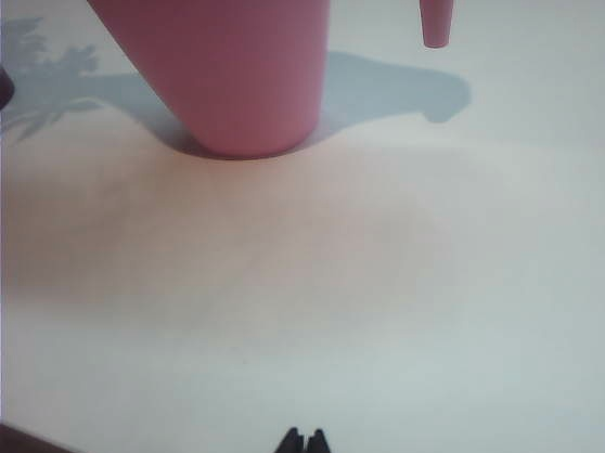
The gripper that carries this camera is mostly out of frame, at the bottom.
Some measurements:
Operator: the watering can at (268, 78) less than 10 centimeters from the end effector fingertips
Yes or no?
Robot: no
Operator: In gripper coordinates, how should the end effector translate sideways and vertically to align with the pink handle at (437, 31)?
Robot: 4.7 centimeters right; 4.9 centimeters up
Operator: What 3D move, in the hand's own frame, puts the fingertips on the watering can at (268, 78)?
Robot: 3.8 centimeters left; 2.9 centimeters up; 19.7 centimeters forward
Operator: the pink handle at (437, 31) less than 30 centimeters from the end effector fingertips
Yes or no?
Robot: yes
